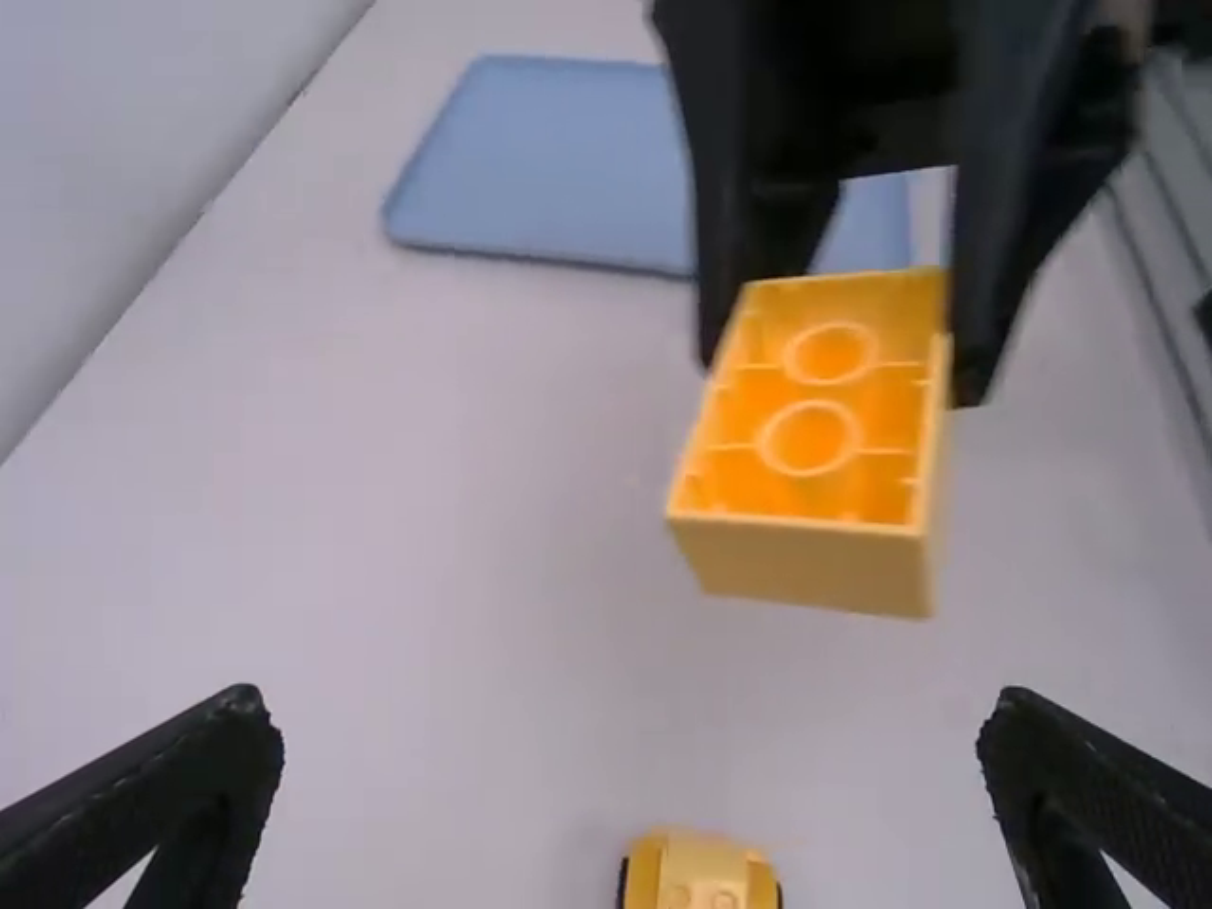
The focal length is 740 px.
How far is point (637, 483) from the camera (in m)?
0.411
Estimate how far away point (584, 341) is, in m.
0.475
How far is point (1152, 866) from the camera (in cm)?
6.6
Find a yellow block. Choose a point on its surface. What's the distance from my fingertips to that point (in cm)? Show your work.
Where the fingertips would meet: pixel (625, 729), depth ~ 9.5 cm
Yellow block: pixel (805, 483), depth ~ 9.3 cm
Ahead = object depth - fingertip depth = 9.3 - 9.5 = -0.2 cm
Right of the fingertips ~ 2.3 cm
Down from the fingertips ~ -3.2 cm
Total distance = sqrt(ahead**2 + right**2 + down**2) = sqrt((-0.2)**2 + 2.3**2 + (-3.2)**2) = 3.9 cm
